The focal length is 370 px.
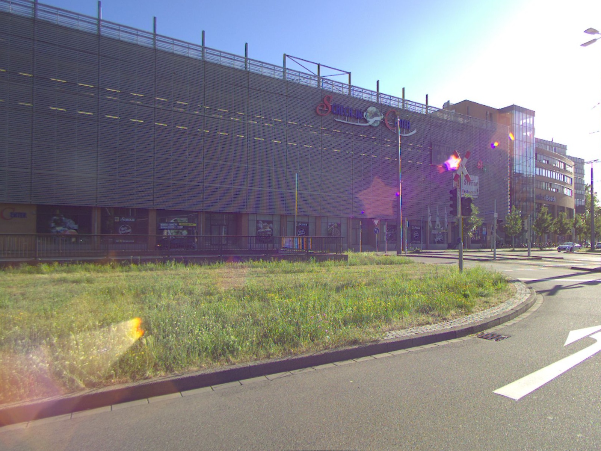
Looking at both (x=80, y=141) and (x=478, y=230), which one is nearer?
(x=80, y=141)

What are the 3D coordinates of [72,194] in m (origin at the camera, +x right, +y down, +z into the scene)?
(-22.84, -3.00, 38.75)

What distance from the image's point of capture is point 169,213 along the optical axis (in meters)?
43.6

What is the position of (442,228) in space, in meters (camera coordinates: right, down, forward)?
(23.90, 0.51, 60.63)

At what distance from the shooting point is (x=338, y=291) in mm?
8724

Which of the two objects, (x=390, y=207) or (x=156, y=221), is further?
(x=390, y=207)

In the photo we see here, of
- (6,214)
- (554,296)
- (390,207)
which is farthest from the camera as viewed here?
(390,207)

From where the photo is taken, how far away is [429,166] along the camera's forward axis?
204 feet

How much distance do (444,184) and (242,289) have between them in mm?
60689

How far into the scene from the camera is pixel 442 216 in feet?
199

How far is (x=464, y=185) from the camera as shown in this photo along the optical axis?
215ft

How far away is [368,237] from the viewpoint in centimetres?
5826

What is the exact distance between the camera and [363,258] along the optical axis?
71.1ft

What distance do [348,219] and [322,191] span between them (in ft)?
19.8

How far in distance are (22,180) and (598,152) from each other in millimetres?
46275

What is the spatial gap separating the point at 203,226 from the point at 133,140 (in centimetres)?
1219

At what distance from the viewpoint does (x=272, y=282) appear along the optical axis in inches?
408

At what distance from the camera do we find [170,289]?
929 centimetres

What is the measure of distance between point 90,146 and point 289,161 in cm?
2271

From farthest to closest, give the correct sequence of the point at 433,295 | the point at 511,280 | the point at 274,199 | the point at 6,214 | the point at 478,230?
the point at 478,230 > the point at 274,199 > the point at 6,214 > the point at 511,280 > the point at 433,295

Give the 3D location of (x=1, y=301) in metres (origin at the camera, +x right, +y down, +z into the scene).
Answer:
(-5.84, 1.44, 7.63)

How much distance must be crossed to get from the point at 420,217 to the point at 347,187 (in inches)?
597

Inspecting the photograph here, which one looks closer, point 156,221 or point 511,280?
point 511,280
